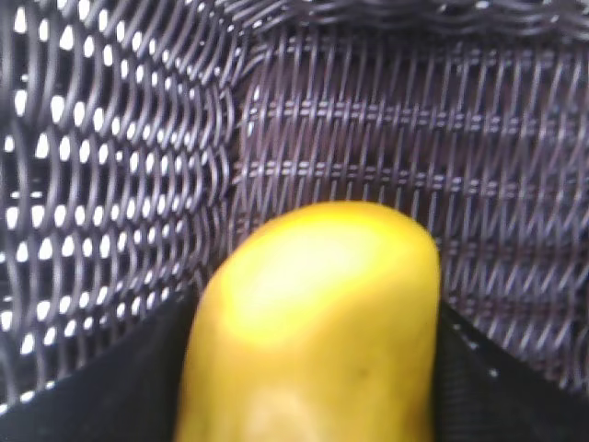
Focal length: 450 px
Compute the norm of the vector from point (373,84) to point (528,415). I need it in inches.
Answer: approx. 6 in
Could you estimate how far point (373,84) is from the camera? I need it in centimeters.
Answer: approx. 19 cm
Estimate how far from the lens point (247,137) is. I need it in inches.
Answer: approx. 8 in
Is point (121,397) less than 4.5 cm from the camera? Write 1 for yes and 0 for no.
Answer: 0
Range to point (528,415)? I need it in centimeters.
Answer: approx. 7 cm
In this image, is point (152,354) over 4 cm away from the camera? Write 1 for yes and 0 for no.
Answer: 1
